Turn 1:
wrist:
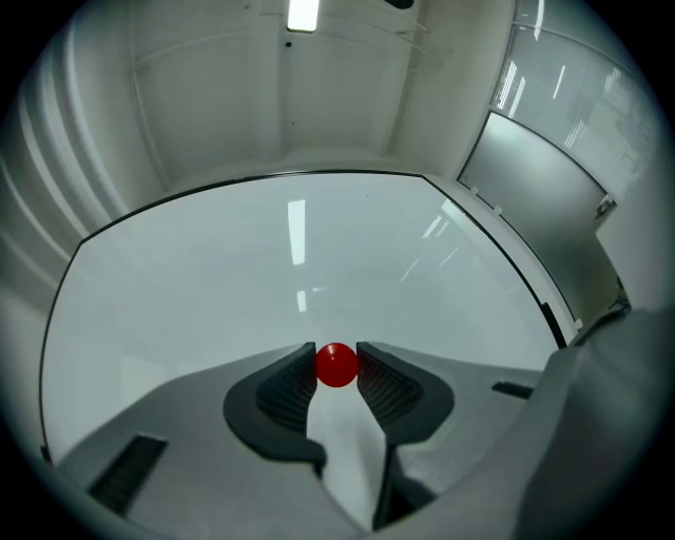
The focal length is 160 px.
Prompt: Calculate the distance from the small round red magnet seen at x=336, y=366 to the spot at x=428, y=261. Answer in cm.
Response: 22.7 cm.

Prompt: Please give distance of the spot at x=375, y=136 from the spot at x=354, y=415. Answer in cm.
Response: 280.7 cm.

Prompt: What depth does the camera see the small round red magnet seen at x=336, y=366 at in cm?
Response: 9.6 cm.

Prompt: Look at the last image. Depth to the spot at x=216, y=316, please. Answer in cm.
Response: 15.2 cm.

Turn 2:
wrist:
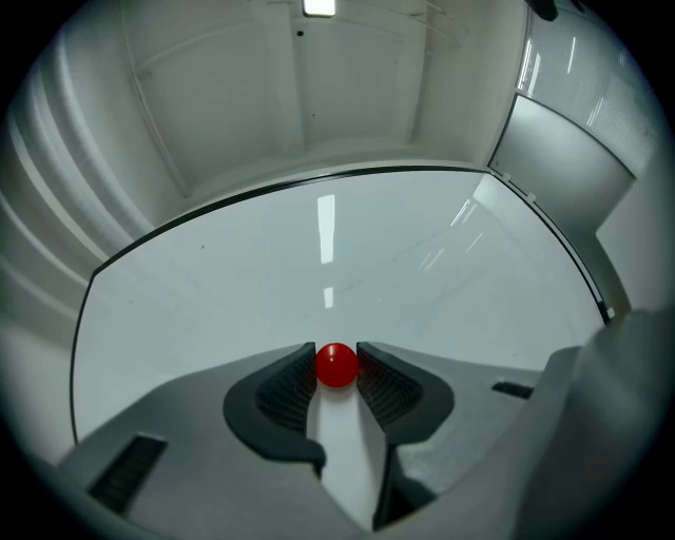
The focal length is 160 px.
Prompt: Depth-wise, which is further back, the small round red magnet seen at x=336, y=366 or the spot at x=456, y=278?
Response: The spot at x=456, y=278.

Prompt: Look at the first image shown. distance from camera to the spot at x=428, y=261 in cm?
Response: 24.5 cm.

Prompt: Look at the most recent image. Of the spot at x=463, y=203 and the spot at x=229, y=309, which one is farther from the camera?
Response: The spot at x=463, y=203.

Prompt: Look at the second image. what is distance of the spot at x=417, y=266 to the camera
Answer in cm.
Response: 16.6 cm.

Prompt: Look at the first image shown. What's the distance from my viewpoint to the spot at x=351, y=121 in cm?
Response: 167.4 cm.

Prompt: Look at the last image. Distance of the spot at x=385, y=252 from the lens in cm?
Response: 17.6 cm.

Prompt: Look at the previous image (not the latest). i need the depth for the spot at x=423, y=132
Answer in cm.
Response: 164.0 cm.

